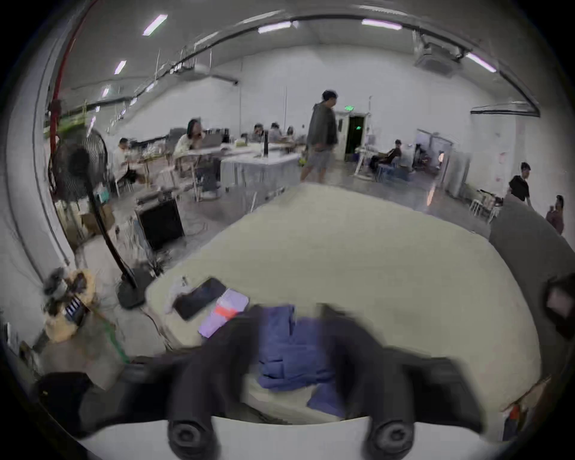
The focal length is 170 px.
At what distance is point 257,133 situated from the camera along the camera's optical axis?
4.620m

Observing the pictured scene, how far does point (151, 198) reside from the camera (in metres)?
1.268

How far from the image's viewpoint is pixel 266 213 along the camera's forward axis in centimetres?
92.1

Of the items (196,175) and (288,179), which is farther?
(288,179)

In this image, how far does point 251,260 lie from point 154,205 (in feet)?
3.836

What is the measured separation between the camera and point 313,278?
0.546 m

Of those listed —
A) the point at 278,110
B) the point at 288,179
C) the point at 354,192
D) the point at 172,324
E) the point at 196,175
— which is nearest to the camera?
the point at 172,324

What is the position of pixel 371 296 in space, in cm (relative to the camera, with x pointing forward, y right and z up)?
(48.1, 27.0, -21.1)

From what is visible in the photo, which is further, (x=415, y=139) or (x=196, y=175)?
(x=415, y=139)

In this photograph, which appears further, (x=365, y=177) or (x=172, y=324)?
(x=365, y=177)

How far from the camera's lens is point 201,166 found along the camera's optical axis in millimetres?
2100

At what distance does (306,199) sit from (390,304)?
845mm

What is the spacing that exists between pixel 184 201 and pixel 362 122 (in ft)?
22.140

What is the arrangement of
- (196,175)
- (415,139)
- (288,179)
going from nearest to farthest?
(196,175)
(288,179)
(415,139)

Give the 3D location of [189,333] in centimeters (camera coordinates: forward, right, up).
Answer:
(33.9, -25.3, -26.4)

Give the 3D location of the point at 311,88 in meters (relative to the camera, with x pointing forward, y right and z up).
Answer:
(5.374, 0.989, 5.806)

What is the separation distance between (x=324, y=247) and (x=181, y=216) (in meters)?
1.995

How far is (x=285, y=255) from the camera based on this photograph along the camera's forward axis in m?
0.638

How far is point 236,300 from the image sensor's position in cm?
44.5

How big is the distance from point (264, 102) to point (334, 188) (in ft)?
24.862

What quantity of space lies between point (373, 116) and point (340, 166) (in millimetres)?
2687

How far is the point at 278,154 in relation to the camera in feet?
4.245

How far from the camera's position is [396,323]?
38.8 centimetres
